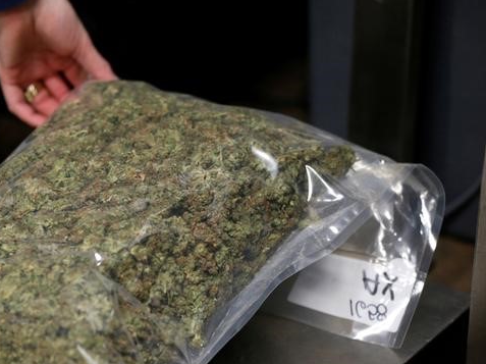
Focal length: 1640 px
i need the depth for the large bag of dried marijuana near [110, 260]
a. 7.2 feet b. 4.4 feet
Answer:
b.
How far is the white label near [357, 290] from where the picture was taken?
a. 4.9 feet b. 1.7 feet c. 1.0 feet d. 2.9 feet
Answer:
a.
